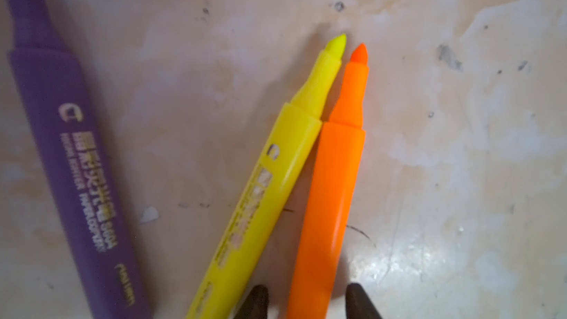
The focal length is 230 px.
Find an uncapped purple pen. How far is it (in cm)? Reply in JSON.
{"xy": [77, 176], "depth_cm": 7.2}
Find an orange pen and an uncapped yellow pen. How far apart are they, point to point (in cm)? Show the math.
Orange pen: pixel (333, 193), depth ≈ 7.7 cm
Uncapped yellow pen: pixel (257, 212), depth ≈ 7.9 cm
Offset across the image ≈ 2.6 cm
Depth offset = 7.9 - 7.7 = 0.2 cm
Total distance = sqrt(offset across the image^2 + depth offset^2) = sqrt(2.6^2 + 0.2^2) = 2.6 cm
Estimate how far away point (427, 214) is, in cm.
9.8
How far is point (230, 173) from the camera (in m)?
0.088
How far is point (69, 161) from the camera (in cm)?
7.1
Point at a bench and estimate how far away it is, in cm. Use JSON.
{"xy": [490, 176], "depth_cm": 9.8}
